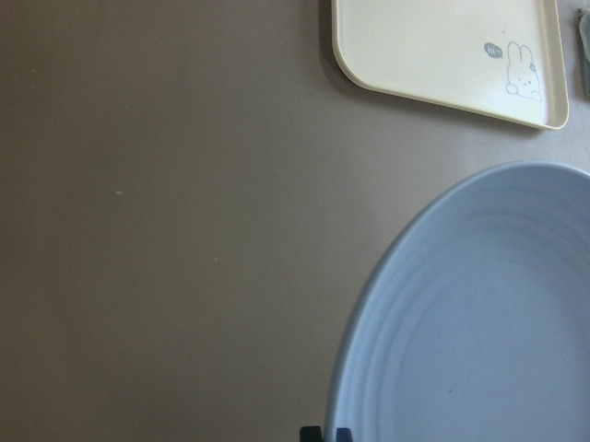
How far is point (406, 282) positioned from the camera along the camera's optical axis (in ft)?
0.614

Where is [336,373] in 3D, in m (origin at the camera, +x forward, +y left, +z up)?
(0.161, -0.015, -0.056)

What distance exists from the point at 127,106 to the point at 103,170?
44 mm

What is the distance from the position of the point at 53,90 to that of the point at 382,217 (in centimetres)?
24.7

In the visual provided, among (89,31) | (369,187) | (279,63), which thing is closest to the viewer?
(89,31)

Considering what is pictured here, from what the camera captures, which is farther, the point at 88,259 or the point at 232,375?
the point at 232,375

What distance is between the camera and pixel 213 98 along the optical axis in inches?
11.66

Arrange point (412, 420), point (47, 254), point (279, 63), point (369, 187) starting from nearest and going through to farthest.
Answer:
point (412, 420) < point (47, 254) < point (279, 63) < point (369, 187)

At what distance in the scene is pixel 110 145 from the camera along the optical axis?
26.1 cm

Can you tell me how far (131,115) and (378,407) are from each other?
0.219 metres

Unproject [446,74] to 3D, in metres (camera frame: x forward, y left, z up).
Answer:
(0.406, -0.143, 0.142)

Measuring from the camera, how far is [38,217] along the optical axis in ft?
0.784

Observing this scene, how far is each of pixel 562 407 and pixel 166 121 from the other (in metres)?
0.277

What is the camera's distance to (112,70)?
0.267m

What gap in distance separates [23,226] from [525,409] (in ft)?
0.901

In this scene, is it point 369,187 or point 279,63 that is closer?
point 279,63

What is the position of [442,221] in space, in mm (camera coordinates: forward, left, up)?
(187, -64, 1)

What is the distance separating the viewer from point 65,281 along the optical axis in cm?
24.1

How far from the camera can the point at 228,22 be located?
12.15 inches

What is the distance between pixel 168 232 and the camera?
27.1cm

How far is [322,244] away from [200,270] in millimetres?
94

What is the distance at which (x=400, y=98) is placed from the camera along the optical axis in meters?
0.378

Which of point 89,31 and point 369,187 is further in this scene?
point 369,187
